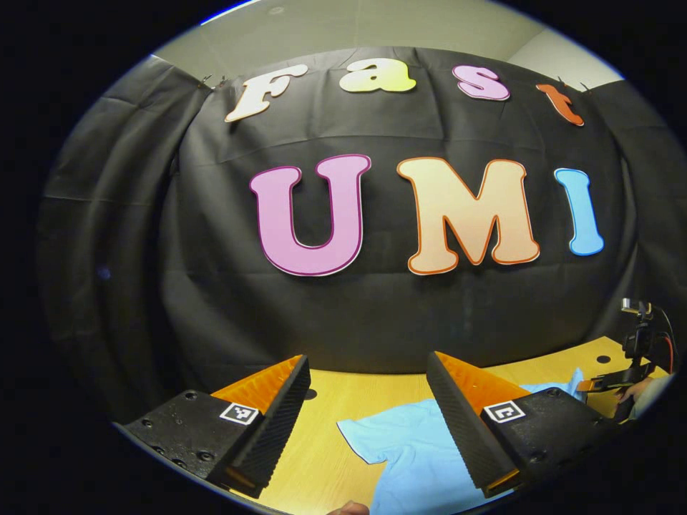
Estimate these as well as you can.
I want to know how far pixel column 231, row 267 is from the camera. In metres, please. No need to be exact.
~0.57m

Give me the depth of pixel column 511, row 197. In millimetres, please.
~414mm

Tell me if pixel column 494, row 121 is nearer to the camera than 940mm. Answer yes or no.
yes

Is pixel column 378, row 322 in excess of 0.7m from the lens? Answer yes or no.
no

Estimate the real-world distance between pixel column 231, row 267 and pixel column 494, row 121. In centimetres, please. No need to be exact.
~87cm

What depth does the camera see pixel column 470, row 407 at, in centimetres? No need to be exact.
~7cm

